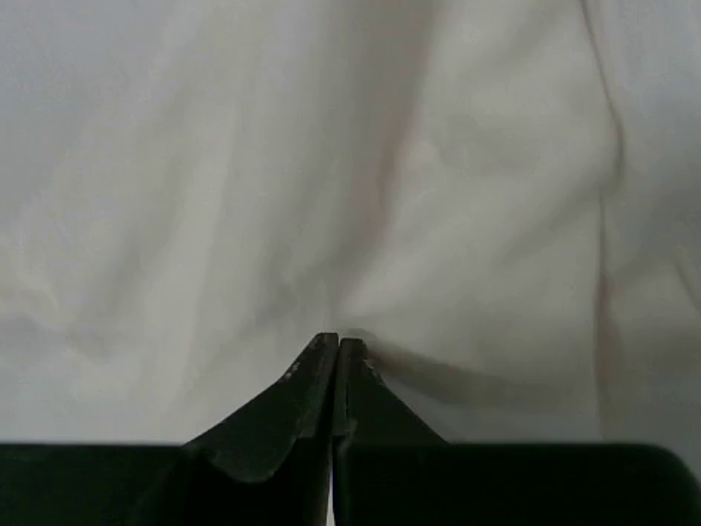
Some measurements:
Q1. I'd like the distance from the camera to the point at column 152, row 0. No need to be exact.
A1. 17 cm

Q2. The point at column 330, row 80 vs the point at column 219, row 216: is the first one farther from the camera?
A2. no

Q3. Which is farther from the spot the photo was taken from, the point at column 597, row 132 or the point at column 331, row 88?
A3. the point at column 331, row 88

